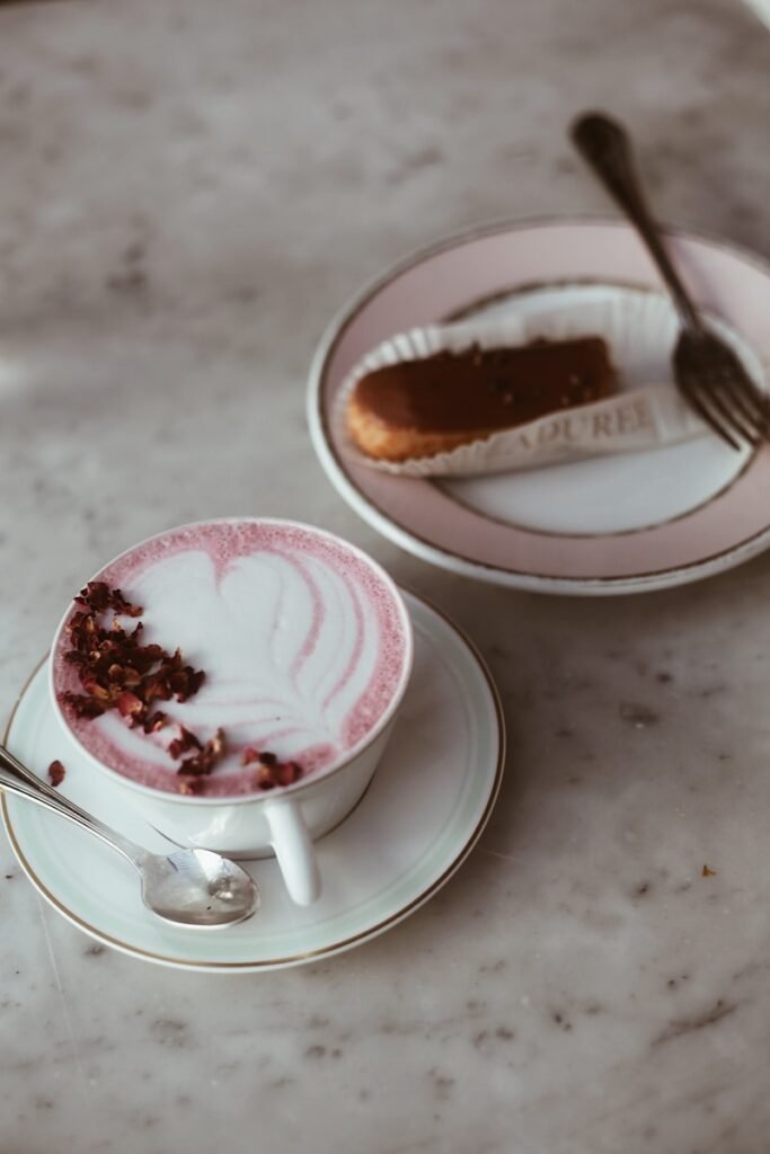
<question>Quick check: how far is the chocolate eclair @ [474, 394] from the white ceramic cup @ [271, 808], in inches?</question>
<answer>8.9 in</answer>
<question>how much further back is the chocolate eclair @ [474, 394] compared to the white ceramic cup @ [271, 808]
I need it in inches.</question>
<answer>6.6 in</answer>
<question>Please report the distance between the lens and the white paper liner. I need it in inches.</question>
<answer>27.0 in</answer>
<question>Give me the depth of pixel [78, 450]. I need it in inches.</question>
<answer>28.1 in</answer>
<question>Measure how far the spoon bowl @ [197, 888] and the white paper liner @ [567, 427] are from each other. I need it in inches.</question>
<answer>9.5 in</answer>
